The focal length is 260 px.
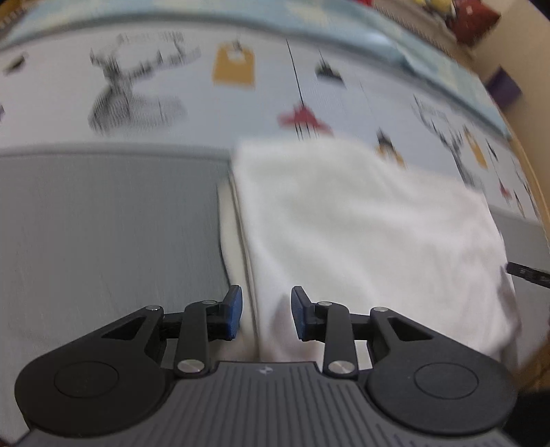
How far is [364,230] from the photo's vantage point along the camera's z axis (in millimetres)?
220

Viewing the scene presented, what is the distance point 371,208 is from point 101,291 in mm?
252

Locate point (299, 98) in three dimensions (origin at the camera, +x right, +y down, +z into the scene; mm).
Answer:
(36, -178, 335)

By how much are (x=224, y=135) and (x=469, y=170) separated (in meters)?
0.512

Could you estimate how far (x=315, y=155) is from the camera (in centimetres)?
22.6

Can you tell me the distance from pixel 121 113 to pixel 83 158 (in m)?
0.072

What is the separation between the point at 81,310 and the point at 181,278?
9.5 cm

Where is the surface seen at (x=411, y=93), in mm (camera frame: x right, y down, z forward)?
(317, -302, 479)

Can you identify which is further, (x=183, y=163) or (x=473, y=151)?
(x=473, y=151)

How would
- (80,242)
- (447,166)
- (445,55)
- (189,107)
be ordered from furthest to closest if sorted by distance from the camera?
1. (445,55)
2. (447,166)
3. (189,107)
4. (80,242)

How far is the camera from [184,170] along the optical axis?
0.237m

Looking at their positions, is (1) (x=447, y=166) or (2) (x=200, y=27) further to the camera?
(1) (x=447, y=166)

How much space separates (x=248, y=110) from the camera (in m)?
0.295

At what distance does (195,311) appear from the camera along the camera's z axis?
9.2 centimetres

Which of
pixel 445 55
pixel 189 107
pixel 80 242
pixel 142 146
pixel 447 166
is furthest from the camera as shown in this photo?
pixel 445 55

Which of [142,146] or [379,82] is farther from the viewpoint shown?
[379,82]

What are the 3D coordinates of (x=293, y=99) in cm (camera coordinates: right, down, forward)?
(2.7, -17.4, 32.9)

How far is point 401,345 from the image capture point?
2.58 inches

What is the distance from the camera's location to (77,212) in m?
0.187

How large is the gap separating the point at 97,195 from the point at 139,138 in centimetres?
7.8

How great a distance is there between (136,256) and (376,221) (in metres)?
0.218

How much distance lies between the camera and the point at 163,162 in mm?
233

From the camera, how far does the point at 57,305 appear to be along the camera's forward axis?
5.93 inches
